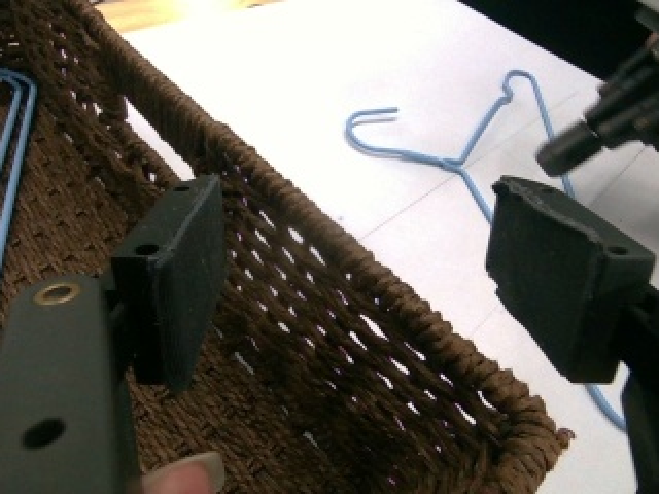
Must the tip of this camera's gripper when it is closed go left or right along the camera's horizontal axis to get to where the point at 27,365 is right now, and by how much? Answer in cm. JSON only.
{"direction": "left", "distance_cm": 4.5}

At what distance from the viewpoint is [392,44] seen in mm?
491

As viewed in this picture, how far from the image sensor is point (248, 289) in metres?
0.190

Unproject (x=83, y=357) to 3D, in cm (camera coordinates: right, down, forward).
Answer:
(-3.3, 1.5, 6.0)

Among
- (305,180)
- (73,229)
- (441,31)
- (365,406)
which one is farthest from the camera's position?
(441,31)

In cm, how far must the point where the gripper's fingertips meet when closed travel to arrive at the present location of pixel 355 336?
5.5

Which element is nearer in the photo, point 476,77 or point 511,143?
point 511,143

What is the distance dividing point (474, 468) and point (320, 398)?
79 millimetres

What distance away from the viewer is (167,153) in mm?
316

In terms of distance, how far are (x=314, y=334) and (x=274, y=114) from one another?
251 mm

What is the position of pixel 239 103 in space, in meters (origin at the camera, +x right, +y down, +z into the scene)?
(-0.074, -0.118, 0.368)

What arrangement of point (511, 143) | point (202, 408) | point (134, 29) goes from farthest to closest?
point (134, 29) → point (511, 143) → point (202, 408)

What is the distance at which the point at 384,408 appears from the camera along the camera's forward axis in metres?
0.153

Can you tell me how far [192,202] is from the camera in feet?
0.312

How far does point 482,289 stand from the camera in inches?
11.47

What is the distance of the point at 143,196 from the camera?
23.5 cm

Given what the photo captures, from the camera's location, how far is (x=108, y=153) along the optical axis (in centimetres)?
24.3

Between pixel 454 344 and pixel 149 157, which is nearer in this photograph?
pixel 454 344

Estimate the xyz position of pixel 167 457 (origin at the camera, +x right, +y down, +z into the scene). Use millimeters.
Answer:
(-70, 91, 191)

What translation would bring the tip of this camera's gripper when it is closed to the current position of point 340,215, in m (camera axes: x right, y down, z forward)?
(0.003, -0.017, 0.202)

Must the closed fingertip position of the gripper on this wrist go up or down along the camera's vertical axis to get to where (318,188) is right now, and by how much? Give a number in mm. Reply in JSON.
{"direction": "up", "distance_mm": 38}

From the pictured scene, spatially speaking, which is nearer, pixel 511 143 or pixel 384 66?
pixel 511 143

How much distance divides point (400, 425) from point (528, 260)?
7.9cm

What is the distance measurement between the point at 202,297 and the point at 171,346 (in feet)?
0.053

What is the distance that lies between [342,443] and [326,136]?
0.244 m

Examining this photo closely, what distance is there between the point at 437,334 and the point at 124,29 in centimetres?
46.6

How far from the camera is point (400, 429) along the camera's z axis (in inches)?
5.91
